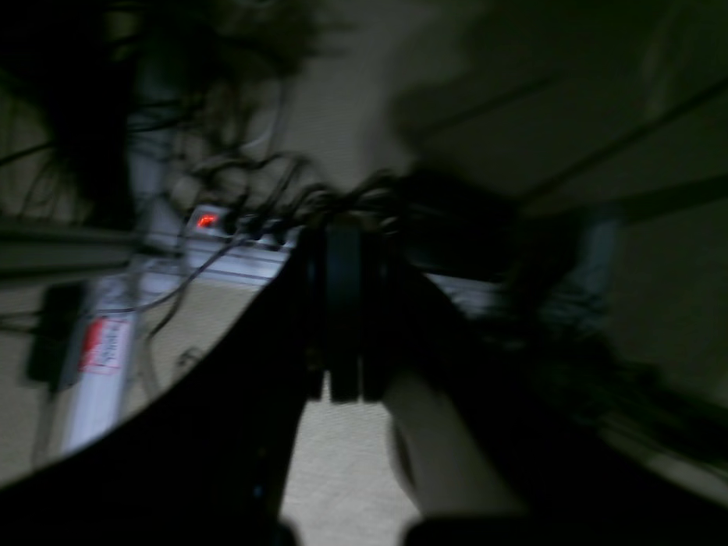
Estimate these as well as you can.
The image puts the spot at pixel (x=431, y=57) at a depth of 0.298 metres.
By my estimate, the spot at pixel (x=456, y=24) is 0.299 metres from the camera.
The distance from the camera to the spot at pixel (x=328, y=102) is 0.294 metres.
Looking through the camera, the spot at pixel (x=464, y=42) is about 0.299 metres away.
